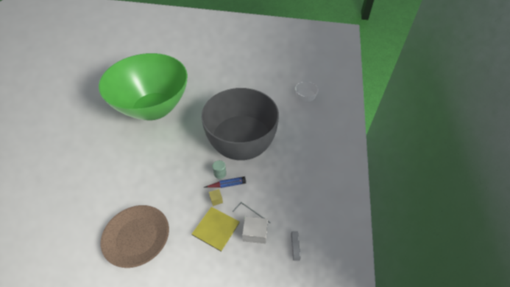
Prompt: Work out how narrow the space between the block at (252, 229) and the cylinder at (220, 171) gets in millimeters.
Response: 125 millimeters

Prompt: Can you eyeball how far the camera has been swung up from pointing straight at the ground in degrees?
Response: 39°

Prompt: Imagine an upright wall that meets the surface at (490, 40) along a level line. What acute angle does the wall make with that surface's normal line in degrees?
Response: 90°

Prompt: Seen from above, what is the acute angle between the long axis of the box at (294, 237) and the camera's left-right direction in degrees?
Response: 90°

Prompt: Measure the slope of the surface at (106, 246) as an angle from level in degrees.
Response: 21°

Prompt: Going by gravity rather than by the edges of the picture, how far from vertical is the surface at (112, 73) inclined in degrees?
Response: 18°

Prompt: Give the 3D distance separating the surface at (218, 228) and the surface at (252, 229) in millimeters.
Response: 74 millimeters

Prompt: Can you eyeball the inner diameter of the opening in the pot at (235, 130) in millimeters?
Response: 176 millimeters

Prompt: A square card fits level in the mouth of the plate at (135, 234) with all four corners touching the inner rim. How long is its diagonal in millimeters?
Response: 125 millimeters

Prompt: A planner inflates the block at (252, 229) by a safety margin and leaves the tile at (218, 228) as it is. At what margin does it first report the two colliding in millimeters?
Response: 12 millimeters

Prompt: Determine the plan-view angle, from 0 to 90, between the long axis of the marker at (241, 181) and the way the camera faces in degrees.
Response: 78°

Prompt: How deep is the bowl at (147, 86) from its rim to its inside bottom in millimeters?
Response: 93 millimeters

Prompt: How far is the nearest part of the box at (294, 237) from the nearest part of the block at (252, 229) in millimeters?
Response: 50 millimeters

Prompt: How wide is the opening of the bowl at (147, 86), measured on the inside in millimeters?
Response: 210 millimeters

